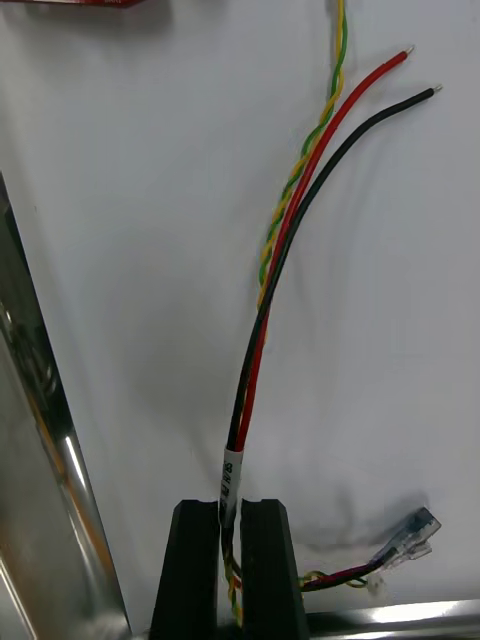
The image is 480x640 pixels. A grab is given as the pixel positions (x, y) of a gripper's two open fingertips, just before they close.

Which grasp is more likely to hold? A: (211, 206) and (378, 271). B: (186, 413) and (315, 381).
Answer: B

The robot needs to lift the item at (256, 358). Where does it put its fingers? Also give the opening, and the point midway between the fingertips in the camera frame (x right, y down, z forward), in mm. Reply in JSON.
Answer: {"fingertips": [[188, 394], [304, 376]], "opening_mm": 33, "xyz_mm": [4, 19, 112]}

